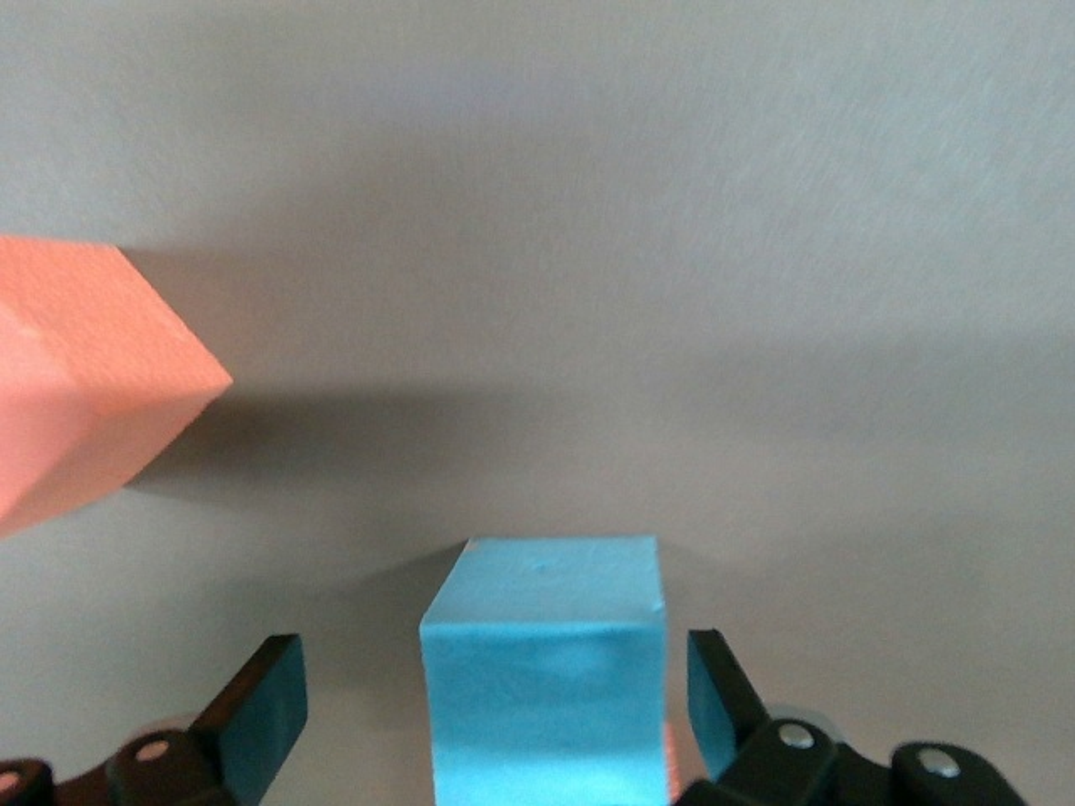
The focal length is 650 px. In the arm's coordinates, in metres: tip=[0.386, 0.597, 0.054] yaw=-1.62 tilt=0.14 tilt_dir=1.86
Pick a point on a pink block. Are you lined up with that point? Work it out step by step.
Pink block: at (106, 373)
Spot straight below the gripper: (498, 642)
Error right in the image ≈ -0.107 m
Error up in the image ≈ 0.067 m
Image right, in the arm's axes = (cos(yaw), sin(yaw)) = (cos(-1.62), sin(-1.62)) = (-0.049, -0.999)
Image up, in the arm's axes = (-sin(yaw), cos(yaw)) = (0.999, -0.049)
Move = error right × image right + error up × image up = -0.107 × (-0.049, -0.999) + 0.067 × (0.999, -0.049) = (0.072, 0.104) m
New position = tip + move = (0.386, 0.597) + (0.072, 0.104) = (0.458, 0.701) m
Distance to move = √(0.072² + 0.104²) = 0.126 m
Lined up (within 0.02 m)? 0.126 ≥ 0.02, so no
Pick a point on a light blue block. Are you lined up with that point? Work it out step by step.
Light blue block: at (543, 628)
Spot straight below the gripper: (498, 642)
Error right in the image ≈ 0.012 m
Error up in the image ≈ 0.006 m
Image right, in the arm's axes = (cos(yaw), sin(yaw)) = (cos(-1.62), sin(-1.62)) = (-0.049, -0.999)
Image up, in the arm's axes = (-sin(yaw), cos(yaw)) = (0.999, -0.049)
Move = error right × image right + error up × image up = 0.012 × (-0.049, -0.999) + 0.006 × (0.999, -0.049) = (0.005, -0.012) m
New position = tip + move = (0.386, 0.597) + (0.005, -0.012) = (0.391, 0.585) m
Distance to move = √(0.005² + (-0.012)²) = 0.013 m
Lined up (within 0.02 m)? 0.013 < 0.02, so yes
